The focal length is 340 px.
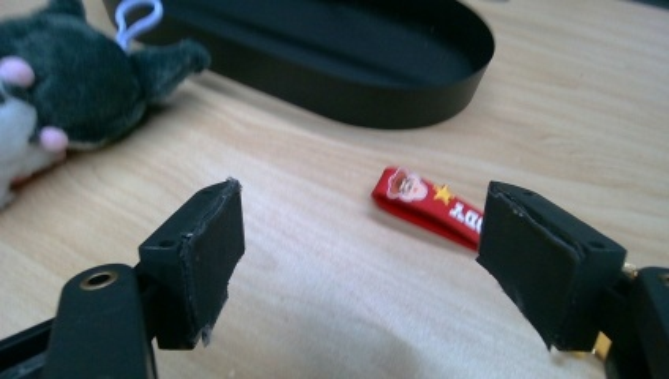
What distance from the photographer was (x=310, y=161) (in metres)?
0.18

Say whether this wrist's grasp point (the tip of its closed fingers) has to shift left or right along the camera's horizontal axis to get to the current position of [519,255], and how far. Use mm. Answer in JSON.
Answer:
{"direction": "right", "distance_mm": 35}

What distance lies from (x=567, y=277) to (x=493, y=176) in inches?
4.96

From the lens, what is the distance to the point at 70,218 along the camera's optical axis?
0.473 feet

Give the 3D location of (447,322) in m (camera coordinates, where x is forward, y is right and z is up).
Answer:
(0.131, 0.044, -0.051)

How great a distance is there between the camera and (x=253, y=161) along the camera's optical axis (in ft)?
0.57

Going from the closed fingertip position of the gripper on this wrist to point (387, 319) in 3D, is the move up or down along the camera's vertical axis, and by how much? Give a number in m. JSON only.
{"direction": "down", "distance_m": 0.041}

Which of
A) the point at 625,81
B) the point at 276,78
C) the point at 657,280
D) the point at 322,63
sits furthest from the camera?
the point at 625,81

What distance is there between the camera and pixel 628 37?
32.2 centimetres

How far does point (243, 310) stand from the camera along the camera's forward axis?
0.13m

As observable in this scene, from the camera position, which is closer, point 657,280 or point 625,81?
point 657,280

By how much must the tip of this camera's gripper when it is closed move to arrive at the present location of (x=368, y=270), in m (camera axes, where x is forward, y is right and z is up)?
(0.030, 0.006, -0.025)

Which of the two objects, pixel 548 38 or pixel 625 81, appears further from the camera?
pixel 548 38

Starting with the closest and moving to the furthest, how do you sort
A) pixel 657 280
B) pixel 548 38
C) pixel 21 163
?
pixel 657 280, pixel 21 163, pixel 548 38

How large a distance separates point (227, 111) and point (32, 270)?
116mm

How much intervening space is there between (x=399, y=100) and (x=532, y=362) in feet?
0.43

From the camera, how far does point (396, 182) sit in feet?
0.51

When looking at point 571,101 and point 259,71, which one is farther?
point 571,101

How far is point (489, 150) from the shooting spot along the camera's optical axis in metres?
0.20

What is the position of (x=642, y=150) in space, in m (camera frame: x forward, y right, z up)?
(0.211, 0.192, 0.025)

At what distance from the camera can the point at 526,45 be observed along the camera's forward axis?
288 mm

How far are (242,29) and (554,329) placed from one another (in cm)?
26.2

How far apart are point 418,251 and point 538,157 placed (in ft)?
0.34

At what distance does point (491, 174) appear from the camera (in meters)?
0.18

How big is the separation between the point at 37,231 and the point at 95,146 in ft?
0.15

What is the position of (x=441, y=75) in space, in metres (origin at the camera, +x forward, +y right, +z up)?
(0.239, 0.076, 0.081)

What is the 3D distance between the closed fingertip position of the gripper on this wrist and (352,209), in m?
0.05
